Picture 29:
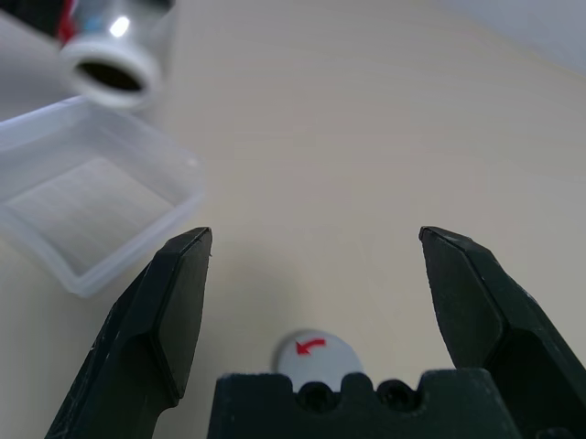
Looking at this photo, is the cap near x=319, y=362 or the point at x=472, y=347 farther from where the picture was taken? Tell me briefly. the cap near x=319, y=362
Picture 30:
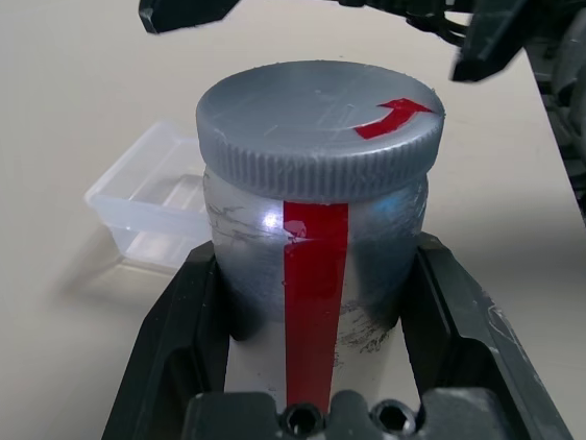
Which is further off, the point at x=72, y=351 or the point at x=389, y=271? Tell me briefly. The point at x=72, y=351, by depth.
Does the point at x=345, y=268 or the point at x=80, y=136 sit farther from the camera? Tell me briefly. The point at x=80, y=136 is more distant.
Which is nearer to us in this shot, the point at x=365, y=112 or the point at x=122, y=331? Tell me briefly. The point at x=365, y=112, by the look of it.
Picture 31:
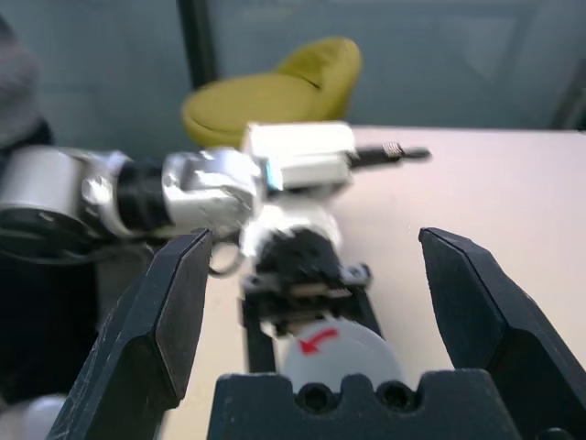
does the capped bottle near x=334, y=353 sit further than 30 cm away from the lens no
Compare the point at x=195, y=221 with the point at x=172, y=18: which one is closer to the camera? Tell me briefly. The point at x=195, y=221 is closest.
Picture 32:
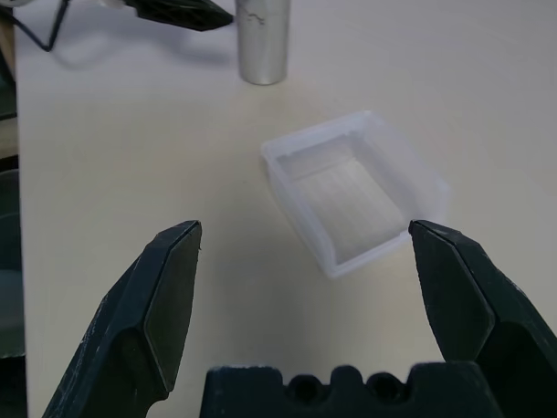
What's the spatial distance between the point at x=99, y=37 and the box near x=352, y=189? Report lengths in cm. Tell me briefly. It's about 36 cm.
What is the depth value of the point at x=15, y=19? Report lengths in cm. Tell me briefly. 42 cm or so.
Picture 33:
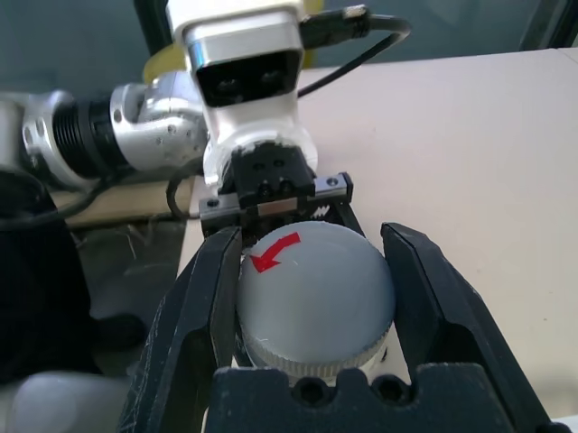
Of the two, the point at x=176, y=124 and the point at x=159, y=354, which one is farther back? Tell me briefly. The point at x=176, y=124.
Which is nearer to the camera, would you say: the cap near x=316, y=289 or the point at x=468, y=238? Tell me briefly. Should be the cap near x=316, y=289.
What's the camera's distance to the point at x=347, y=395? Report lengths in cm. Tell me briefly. Depth: 6 cm.
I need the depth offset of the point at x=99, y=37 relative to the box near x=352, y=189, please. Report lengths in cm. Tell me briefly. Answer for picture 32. 14 cm.
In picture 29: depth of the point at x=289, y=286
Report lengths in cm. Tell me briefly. That's 23 cm.
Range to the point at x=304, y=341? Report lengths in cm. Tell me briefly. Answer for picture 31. It's 16 cm away.
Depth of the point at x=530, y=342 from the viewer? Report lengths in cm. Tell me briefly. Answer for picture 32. About 7 cm from the camera.
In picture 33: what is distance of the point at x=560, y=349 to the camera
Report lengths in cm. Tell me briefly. The depth is 25 cm.
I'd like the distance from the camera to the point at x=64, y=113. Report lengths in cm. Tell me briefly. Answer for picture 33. 24 cm, roughly.
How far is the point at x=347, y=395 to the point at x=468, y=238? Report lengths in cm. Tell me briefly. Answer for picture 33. They're about 31 cm apart.
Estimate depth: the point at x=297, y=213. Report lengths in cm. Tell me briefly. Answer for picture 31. Approximately 24 cm.
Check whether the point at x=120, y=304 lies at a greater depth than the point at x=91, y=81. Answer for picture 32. no
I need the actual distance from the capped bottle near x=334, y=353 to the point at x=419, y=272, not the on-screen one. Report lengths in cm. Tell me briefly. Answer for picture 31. I get 27 cm.
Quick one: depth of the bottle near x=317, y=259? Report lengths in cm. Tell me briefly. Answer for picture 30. It's roughly 8 cm from the lens.
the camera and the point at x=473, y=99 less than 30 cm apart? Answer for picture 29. no
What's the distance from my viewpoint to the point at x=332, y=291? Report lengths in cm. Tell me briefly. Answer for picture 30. It's roughly 8 cm from the lens.
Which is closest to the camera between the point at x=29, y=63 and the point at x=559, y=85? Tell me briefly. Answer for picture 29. Looks like the point at x=29, y=63.
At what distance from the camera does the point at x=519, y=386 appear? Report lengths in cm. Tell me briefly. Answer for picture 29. That's 8 cm.
